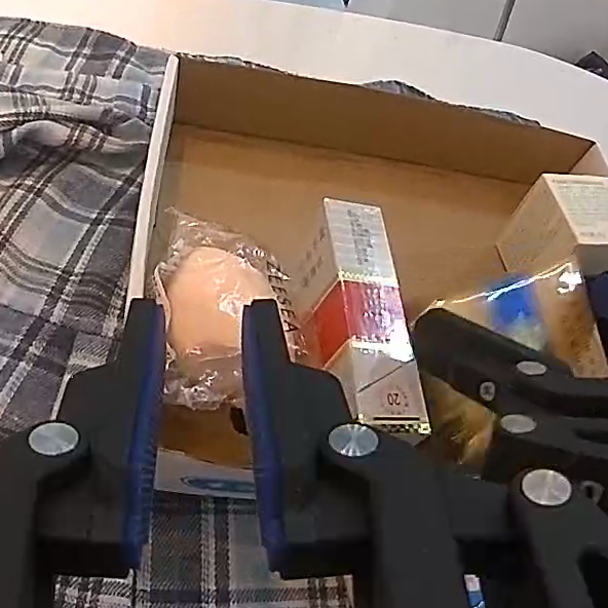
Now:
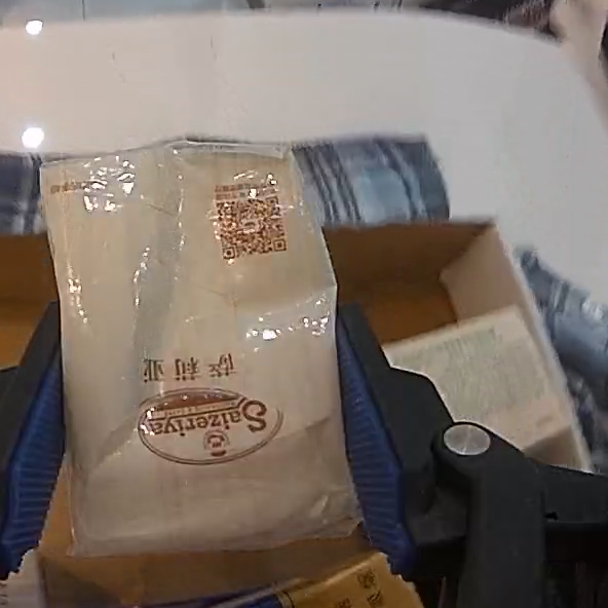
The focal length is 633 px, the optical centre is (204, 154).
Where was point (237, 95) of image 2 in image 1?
[415, 71]
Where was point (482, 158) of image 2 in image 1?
hidden
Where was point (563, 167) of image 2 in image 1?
out of view
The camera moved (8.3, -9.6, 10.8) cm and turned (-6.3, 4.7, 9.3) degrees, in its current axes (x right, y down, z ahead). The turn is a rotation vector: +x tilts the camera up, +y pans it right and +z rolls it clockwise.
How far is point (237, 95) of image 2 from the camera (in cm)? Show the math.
Same point in image 1: (415, 71)
Lens distortion: too large to triangulate
Estimated depth: about 32.0 cm
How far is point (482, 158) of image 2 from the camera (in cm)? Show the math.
Same point in image 1: hidden, so can't triangulate
Estimated depth: about 31.6 cm
